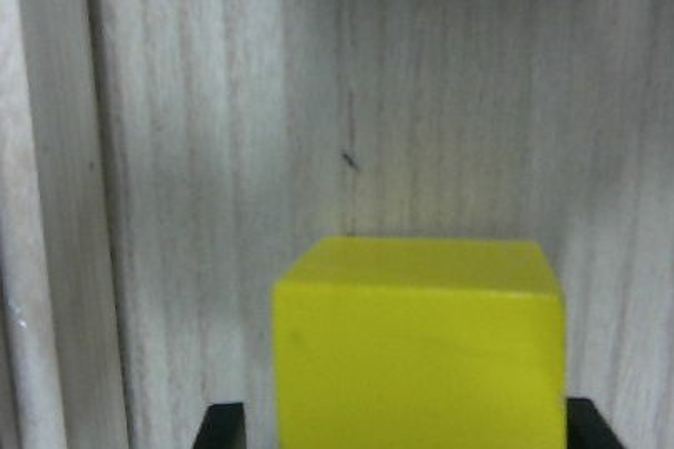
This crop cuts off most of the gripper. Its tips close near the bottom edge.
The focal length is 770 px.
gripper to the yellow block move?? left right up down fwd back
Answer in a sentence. The fingertips need to go 0.002 m right, 0.027 m up and 0.020 m back.
